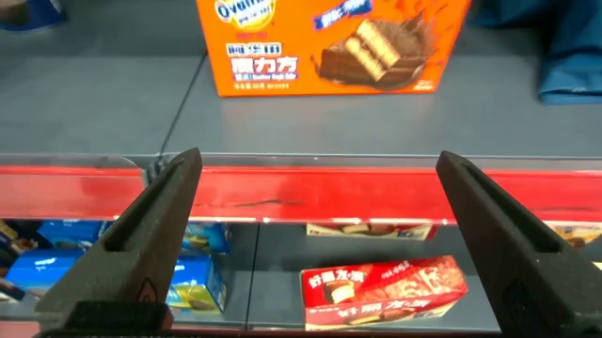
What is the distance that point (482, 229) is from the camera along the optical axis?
0.093m

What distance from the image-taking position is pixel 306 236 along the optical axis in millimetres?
641

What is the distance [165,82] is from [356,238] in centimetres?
48.0

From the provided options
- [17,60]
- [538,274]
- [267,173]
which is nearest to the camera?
[538,274]

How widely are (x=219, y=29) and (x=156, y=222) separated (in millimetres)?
188

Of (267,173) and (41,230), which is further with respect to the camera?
(41,230)

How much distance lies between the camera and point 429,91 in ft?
0.876

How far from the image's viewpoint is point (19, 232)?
21.87 inches

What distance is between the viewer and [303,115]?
25.2 centimetres

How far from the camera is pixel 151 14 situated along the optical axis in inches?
14.92

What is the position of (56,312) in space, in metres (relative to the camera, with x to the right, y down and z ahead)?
(-0.047, 0.028, 0.059)

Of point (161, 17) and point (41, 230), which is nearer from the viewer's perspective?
point (161, 17)

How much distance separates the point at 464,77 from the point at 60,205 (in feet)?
1.158

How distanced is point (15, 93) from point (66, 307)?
1.023ft

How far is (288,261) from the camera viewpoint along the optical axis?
1.994 feet

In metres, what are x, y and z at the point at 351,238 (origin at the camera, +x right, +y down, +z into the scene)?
(0.106, 0.144, 0.633)

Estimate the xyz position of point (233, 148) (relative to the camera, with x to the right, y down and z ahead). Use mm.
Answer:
(-49, -14, 227)

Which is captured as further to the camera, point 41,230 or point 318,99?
point 41,230

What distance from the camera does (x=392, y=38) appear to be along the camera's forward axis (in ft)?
0.764

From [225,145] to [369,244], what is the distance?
0.472m

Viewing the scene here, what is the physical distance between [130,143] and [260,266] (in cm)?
43.2

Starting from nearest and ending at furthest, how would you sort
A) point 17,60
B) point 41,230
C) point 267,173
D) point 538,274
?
point 538,274 → point 267,173 → point 17,60 → point 41,230

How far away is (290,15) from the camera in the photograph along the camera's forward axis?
0.728 feet
